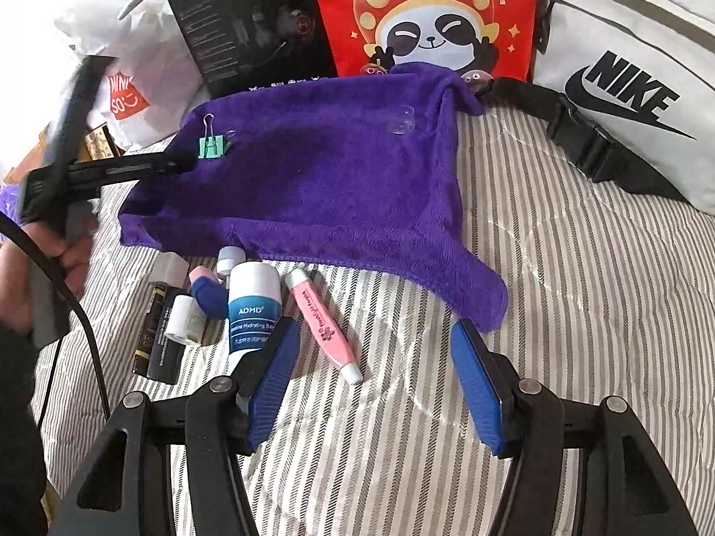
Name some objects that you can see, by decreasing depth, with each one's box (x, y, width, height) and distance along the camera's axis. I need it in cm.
- purple towel: [119, 64, 388, 268], 26.4 cm
- small white bottle: [215, 246, 31, 43], 21.4 cm
- small white bottle: [165, 295, 42, 51], 18.7 cm
- black tube: [133, 282, 35, 95], 18.6 cm
- black tube: [146, 286, 40, 99], 18.5 cm
- pink tube: [285, 267, 78, 118], 18.1 cm
- white and blue bottle: [226, 261, 56, 114], 17.5 cm

